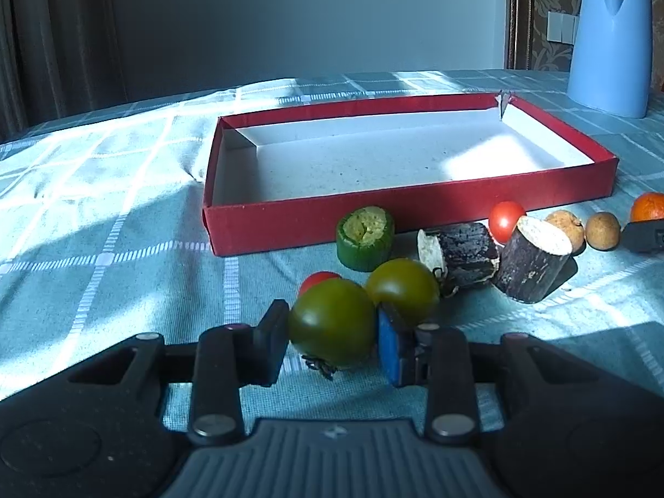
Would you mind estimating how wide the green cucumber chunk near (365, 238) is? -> I'd estimate 3.1 centimeters.
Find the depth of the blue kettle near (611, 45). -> About 47.9 centimeters from the camera.
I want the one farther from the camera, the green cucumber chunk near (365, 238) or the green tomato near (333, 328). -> The more distant is the green cucumber chunk.
